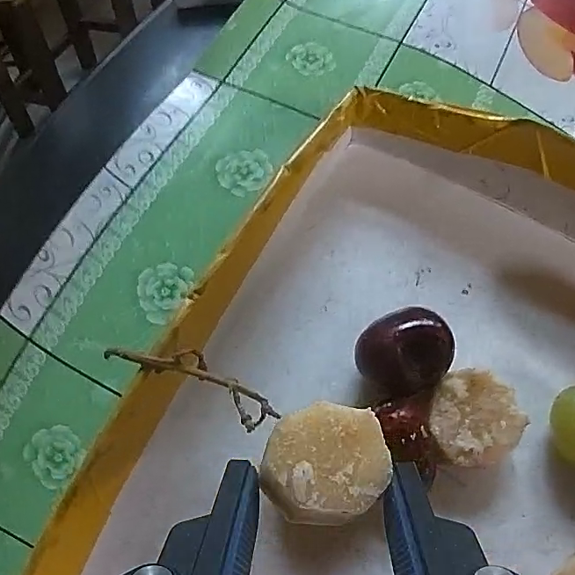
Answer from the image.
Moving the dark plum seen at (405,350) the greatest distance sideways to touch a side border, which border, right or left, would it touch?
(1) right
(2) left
(2) left
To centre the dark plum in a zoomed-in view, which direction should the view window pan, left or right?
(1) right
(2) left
(1) right
